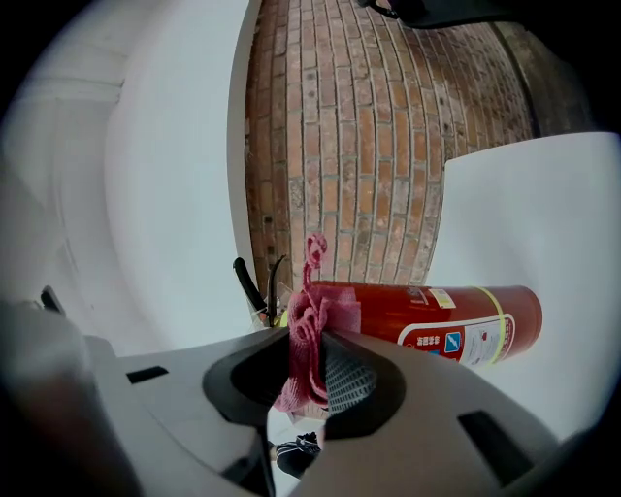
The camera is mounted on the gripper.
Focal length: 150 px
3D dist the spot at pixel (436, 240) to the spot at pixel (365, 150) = 395 mm
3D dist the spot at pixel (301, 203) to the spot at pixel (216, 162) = 302 mm
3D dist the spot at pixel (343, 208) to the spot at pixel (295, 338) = 455 mm
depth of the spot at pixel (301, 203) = 495 mm
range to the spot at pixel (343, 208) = 470 mm
